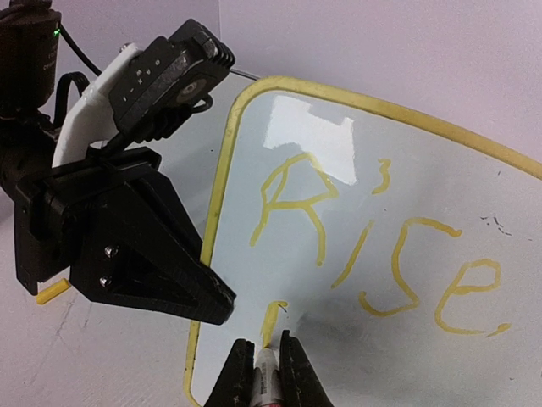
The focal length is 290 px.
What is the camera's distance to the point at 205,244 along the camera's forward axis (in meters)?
0.13

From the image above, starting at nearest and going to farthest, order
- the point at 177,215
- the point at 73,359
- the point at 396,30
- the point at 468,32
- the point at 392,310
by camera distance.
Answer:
the point at 392,310
the point at 177,215
the point at 73,359
the point at 468,32
the point at 396,30

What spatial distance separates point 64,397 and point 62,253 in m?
0.18

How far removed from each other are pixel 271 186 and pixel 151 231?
5.7 centimetres

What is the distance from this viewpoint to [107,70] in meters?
0.10

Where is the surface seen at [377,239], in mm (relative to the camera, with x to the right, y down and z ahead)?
(43, 13, 105)

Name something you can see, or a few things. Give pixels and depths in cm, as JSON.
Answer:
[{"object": "short new stroke", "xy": [273, 316], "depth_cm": 12.9}, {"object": "white marker", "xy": [267, 376], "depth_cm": 7.6}]

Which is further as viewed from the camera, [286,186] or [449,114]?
[449,114]

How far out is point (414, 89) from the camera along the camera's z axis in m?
0.42

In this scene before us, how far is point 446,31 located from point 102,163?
1.523 ft

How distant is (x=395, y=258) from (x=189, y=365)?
13.9cm

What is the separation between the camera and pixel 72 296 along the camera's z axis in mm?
245

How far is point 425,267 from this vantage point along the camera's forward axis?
100mm

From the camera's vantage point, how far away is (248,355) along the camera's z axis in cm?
8.3

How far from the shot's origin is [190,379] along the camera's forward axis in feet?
0.54

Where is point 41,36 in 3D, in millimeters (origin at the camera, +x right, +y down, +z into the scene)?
(-118, -89, 106)

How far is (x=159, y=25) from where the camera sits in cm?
51.0

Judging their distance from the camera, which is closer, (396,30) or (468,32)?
(468,32)
